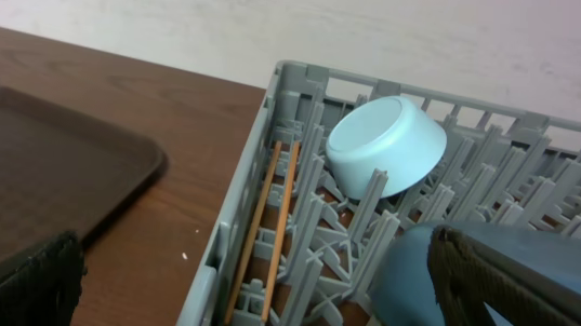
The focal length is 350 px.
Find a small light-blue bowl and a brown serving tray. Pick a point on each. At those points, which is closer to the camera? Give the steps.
Small light-blue bowl: pixel (386, 138), depth ≈ 30.7 cm
Brown serving tray: pixel (26, 171), depth ≈ 35.1 cm
Compare the depths: 30.7 < 35.1
Closer: small light-blue bowl
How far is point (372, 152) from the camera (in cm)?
31.0
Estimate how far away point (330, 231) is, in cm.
32.0
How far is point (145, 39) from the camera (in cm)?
62.9
